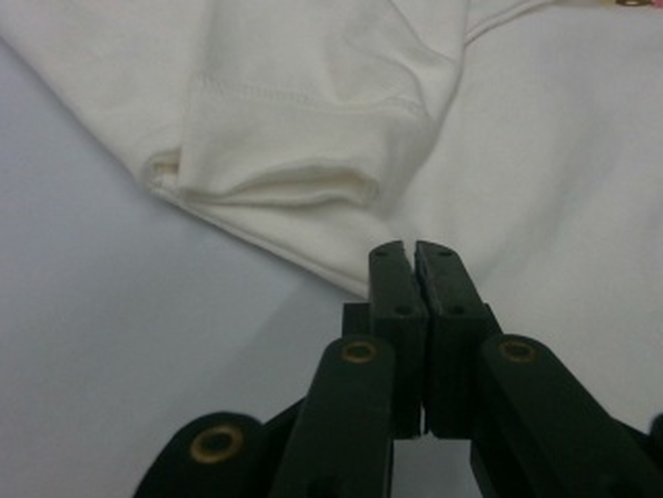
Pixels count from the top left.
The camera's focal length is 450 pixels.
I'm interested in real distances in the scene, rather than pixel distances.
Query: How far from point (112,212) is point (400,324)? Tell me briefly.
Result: Approximately 4.0 inches.
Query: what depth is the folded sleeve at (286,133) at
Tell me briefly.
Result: Around 4.6 inches.
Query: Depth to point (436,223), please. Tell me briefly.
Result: Maybe 4.5 inches.
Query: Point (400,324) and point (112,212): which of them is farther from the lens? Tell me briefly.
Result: Point (112,212), it's more distant.
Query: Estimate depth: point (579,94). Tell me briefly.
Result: About 5.9 inches from the camera.
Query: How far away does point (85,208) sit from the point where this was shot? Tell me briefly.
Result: 5.5 inches or so.
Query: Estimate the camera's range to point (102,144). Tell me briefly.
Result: 5.7 inches or so.
